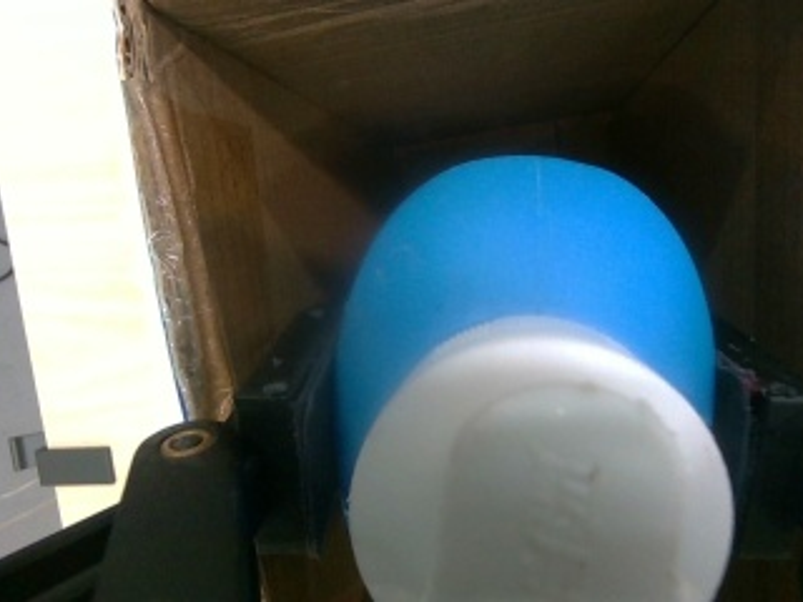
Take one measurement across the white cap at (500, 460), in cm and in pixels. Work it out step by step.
Physical span ≈ 3.9 cm
Endpoints: (360, 460), (721, 460)
Span in the image = 721 - 360 = 361 px
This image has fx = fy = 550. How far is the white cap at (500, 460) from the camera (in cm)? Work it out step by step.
Depth = focal length * physical span / span in the image = 550 * 3.9 / 361 = 5.9 cm
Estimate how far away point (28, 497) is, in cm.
103.8
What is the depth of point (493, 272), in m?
0.074
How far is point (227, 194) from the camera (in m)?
0.089
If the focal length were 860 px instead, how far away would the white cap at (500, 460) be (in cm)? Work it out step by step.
Depth = focal length * physical span / span in the image = 860 * 3.9 / 361 = 9.3 cm
